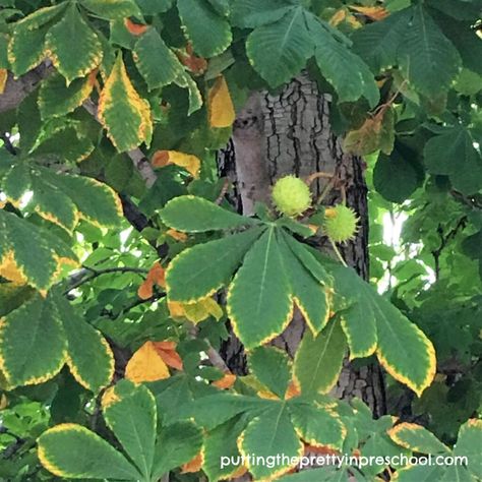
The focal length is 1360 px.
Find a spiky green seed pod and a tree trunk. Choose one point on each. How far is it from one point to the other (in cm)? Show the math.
Spiky green seed pod: at (291, 195), depth ≈ 190.9 cm
Tree trunk: at (299, 155), depth ≈ 244.7 cm
Difference across the image ≈ 9.8 cm
Depth difference = 244.7 − 190.9 = 53.8 cm
Total distance = √(difference across the image² + depth difference²) = √(9.8² + 53.8²) = 54.7 cm
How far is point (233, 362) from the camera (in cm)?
253.0
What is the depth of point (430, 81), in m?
1.964
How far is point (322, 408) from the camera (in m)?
1.773
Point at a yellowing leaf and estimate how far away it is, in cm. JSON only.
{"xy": [124, 111], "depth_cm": 177.8}
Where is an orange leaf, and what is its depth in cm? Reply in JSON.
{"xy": [221, 105], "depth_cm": 216.9}
